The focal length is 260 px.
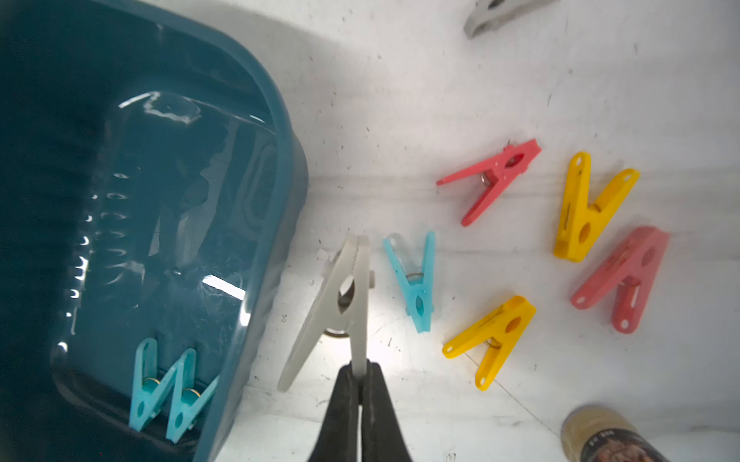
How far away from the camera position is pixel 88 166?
16.9 cm

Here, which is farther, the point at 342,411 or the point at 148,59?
the point at 148,59

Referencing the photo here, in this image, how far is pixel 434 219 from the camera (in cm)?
16.1

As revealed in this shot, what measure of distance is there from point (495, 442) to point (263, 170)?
0.218 meters

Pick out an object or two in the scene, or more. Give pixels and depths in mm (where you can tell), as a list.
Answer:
- tabletop (400,101): 159 mm
- box (279,161)
- grey peg (339,295)

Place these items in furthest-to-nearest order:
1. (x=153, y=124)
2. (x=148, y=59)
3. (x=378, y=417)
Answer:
1. (x=153, y=124)
2. (x=148, y=59)
3. (x=378, y=417)

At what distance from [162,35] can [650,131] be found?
0.833 feet

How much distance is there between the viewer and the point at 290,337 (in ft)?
0.563

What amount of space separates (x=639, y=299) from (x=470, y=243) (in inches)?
3.68

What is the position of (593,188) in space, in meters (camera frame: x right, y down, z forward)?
(0.136, -0.023, 0.152)

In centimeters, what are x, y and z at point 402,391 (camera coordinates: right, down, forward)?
(2.6, 9.7, 16.8)

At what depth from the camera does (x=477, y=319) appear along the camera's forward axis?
0.161 m

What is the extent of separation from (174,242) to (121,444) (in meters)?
0.131

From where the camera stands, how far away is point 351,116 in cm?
16.2

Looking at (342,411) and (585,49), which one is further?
(585,49)

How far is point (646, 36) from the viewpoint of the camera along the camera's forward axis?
146 millimetres

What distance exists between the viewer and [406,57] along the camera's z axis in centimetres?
15.8

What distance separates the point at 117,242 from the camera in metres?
0.177
